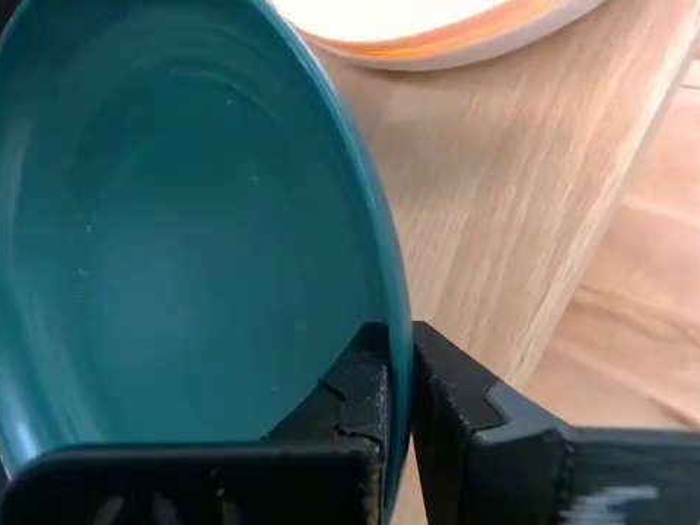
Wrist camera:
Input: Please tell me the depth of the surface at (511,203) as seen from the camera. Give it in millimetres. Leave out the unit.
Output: 150
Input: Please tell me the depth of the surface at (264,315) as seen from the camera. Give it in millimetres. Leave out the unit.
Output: 133
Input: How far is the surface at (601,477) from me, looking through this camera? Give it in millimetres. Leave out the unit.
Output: 36
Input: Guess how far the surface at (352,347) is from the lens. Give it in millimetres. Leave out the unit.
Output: 90
